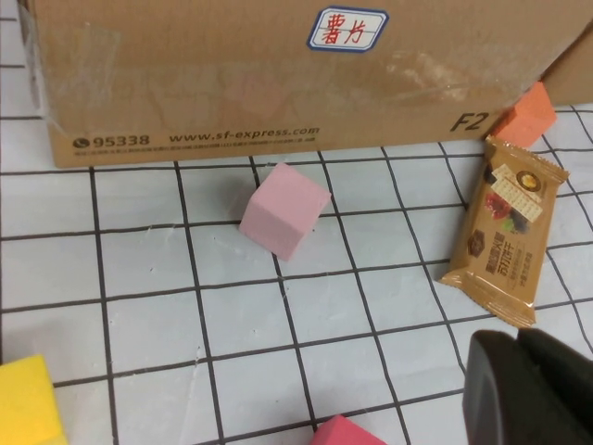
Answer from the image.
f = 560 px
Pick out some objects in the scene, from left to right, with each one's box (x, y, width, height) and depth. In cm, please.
yellow block: [0, 356, 68, 89], 22.7 cm
brown cardboard box: [22, 0, 571, 167], 26.6 cm
pink cube: [239, 163, 92, 98], 31.0 cm
brown snack package: [440, 136, 129, 191], 35.7 cm
orange block: [493, 82, 64, 65], 40.9 cm
brown cardboard box: [544, 26, 49, 80], 46.1 cm

